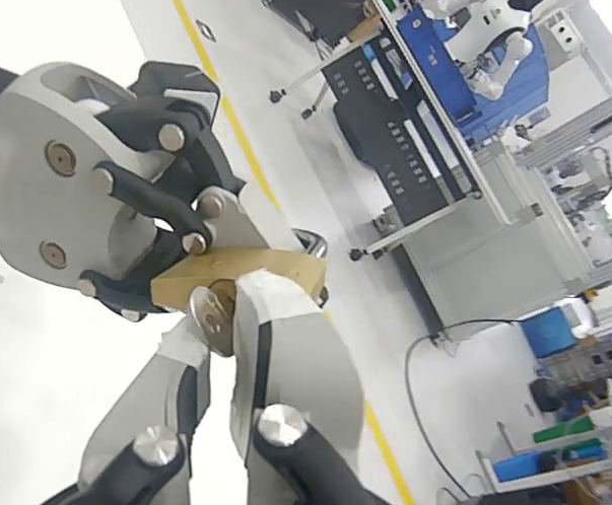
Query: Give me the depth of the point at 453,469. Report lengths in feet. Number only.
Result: 8.6
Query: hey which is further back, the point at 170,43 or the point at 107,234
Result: point at 170,43
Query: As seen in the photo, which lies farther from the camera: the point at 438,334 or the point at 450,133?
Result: point at 438,334
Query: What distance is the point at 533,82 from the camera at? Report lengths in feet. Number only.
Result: 12.8
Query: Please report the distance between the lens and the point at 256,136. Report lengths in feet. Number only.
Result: 8.9
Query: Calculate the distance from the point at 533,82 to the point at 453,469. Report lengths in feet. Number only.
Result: 9.0
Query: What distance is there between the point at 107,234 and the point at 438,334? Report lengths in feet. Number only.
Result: 10.7
